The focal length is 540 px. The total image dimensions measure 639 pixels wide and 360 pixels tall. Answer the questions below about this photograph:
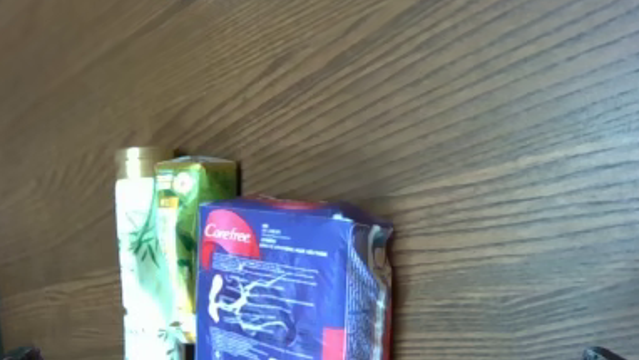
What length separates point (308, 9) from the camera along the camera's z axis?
1.282ft

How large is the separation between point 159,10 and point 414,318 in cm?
34.9

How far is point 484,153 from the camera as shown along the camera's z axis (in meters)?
0.314

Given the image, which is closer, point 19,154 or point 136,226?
point 136,226

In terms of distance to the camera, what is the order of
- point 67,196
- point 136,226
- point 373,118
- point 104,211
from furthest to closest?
point 67,196
point 104,211
point 136,226
point 373,118

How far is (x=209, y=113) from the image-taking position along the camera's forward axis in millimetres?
446

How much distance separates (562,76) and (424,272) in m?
0.136

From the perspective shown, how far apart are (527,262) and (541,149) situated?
6.2 centimetres

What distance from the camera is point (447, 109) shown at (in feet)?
1.077

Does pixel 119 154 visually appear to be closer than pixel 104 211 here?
Yes

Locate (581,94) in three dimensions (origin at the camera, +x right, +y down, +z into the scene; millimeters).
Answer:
(137, -45, 286)

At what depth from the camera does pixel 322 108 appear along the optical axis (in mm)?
381

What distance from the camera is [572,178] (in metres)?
0.287

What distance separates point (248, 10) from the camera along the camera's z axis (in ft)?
1.393

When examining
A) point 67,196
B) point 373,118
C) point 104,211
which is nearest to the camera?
point 373,118

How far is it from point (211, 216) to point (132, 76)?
220 mm

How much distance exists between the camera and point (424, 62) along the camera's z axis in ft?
1.109

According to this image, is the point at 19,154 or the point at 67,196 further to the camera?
the point at 19,154

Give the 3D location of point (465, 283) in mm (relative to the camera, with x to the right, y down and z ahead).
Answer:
(85, 60, 318)

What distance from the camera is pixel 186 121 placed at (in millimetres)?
462

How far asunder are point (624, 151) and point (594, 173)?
0.057ft

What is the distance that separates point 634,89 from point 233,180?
269 millimetres

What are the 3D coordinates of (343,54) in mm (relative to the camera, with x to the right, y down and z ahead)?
(16, -86, 372)
